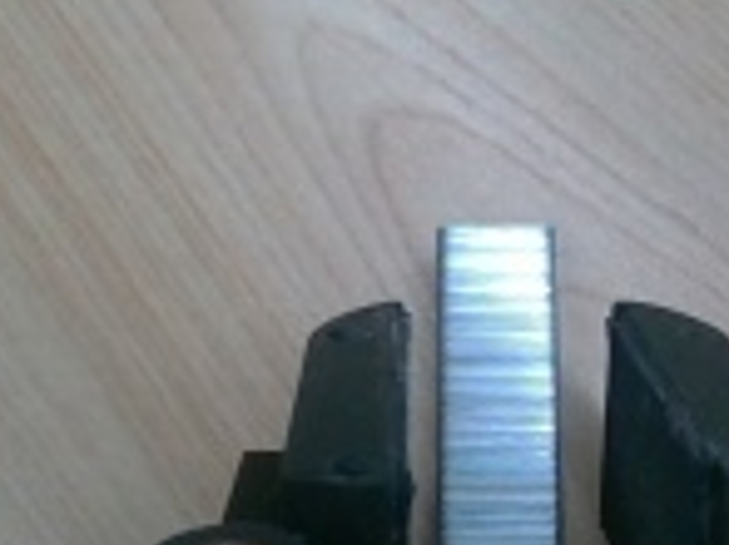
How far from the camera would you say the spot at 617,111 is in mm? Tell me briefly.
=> Roughly 129 mm.
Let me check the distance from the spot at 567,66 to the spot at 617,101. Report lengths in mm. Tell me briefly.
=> It comes to 8 mm.
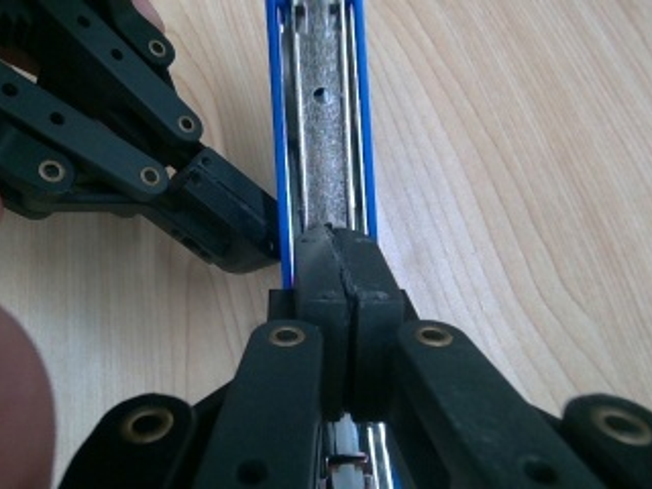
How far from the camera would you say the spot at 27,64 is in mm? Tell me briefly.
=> Roughly 113 mm.
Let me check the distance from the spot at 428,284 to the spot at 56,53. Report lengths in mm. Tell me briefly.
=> It comes to 133 mm.
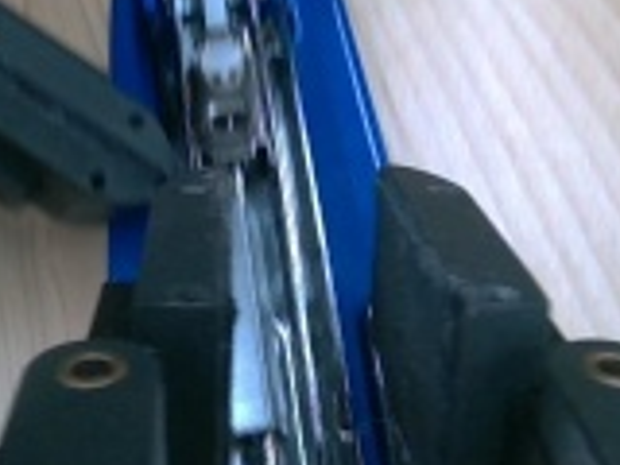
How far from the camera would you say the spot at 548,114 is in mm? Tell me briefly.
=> Roughly 170 mm.
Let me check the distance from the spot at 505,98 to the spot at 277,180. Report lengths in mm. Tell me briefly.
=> It comes to 60 mm.
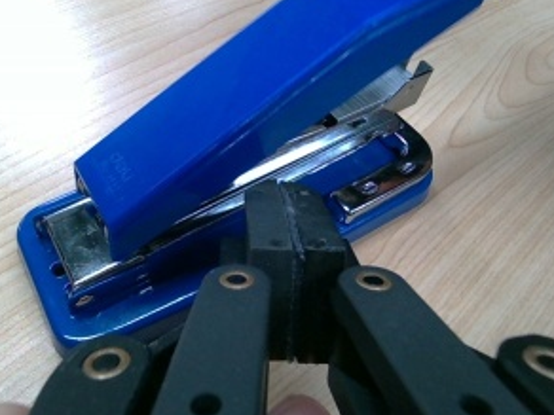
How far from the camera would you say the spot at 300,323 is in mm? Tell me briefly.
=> Roughly 74 mm.
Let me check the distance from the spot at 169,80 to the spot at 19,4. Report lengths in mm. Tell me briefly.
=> It comes to 94 mm.
